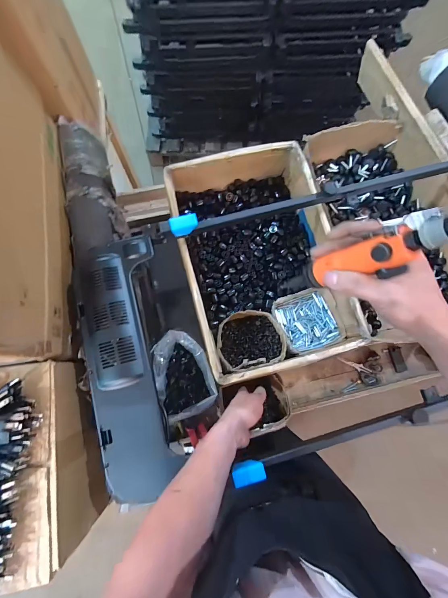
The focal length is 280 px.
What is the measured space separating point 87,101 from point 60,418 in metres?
0.855

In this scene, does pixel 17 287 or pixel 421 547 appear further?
pixel 421 547

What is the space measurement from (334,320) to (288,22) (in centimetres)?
112.6

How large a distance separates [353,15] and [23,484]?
1903 millimetres

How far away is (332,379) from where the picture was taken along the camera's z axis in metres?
0.786

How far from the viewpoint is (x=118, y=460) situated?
49.1 cm

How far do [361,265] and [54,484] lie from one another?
581 mm

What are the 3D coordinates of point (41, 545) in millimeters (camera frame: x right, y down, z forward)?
(-295, 397, 455)

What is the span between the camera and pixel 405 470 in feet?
4.602

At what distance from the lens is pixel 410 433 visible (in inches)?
54.17

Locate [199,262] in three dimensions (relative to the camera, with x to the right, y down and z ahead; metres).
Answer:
(-0.067, -0.098, 0.760)

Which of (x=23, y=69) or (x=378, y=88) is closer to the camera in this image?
(x=23, y=69)

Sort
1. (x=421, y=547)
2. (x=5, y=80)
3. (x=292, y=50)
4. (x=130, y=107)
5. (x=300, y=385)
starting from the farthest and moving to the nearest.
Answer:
1. (x=130, y=107)
2. (x=421, y=547)
3. (x=292, y=50)
4. (x=300, y=385)
5. (x=5, y=80)

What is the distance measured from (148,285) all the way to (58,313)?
0.989ft

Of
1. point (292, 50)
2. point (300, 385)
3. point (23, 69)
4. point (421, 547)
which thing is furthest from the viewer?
point (421, 547)

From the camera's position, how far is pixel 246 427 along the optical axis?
500mm

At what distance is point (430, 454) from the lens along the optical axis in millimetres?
1283

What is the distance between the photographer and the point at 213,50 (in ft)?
3.600

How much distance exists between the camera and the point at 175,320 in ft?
3.715

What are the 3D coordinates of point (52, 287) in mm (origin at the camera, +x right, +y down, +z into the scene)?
(-325, -23, 536)

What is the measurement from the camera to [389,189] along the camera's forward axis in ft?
2.741

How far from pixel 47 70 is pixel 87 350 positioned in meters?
0.594
